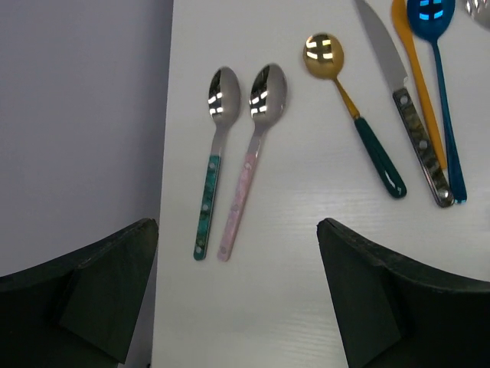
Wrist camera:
Which is closer to the end-of-arm tool, the blue spoon near 429,15 or the teal-handled spoon near 223,99?
The teal-handled spoon.

Left of the end effector or right of it, where's the gold spoon near 322,50?
Right.

How far must I push the gripper forward so the fingertips line up with the gold spoon near 322,50, in cm? Roughly is fine.
21 cm.

how far in front of the tool tip is the knife near 393,70, along the approach
In cm, please. Roughly is fine.
19 cm.

